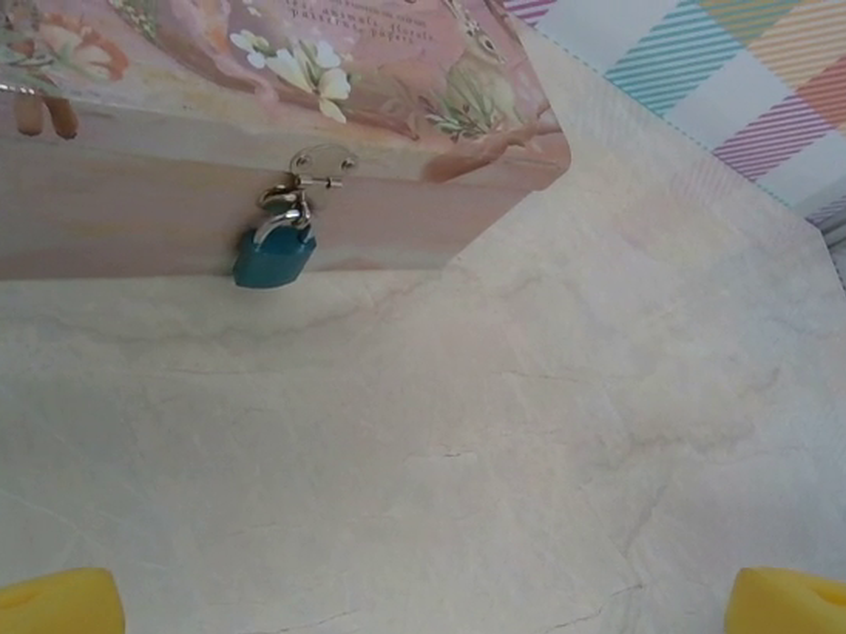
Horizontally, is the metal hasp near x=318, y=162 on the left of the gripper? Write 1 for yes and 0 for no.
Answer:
1
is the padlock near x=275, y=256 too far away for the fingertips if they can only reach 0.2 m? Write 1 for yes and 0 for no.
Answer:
0
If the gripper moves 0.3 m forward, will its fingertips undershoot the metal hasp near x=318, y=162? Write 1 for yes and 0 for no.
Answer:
0
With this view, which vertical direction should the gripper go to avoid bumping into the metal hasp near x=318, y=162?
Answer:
down
